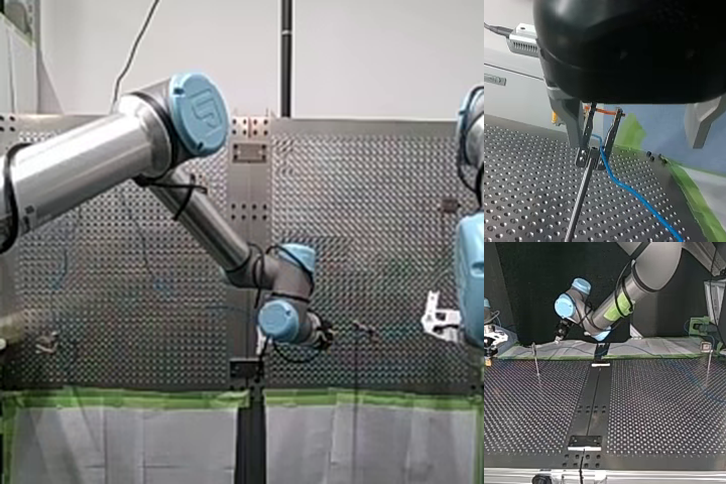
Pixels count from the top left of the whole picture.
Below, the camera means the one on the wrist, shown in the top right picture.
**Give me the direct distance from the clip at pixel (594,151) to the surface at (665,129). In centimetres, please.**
72.7

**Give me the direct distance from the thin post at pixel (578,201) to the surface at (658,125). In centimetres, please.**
72.5

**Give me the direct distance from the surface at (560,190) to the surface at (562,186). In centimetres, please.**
1.3

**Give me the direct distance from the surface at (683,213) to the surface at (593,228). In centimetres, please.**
17.8

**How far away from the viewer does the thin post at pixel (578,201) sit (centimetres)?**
30.4

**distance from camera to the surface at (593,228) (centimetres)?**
37.9

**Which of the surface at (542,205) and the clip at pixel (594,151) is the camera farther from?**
surface at (542,205)

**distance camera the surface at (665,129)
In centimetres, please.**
98.7

